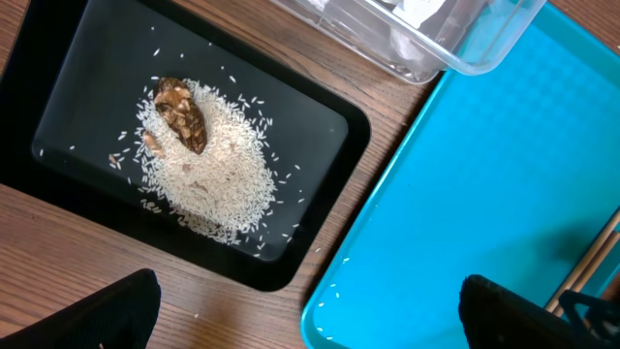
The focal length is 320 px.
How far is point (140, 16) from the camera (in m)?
0.26
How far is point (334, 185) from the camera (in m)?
0.30
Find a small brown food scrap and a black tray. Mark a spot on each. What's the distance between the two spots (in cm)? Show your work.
Small brown food scrap: pixel (177, 108), depth ~ 25.9 cm
Black tray: pixel (82, 66), depth ~ 26.4 cm
Offset in the image plane ~ 9.1 cm
Depth offset = 26.4 - 25.9 = 0.5 cm
Distance = sqrt(offset in the image plane**2 + depth offset**2) = sqrt(9.1**2 + 0.5**2) = 9.1 cm
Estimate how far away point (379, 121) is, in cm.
30.5
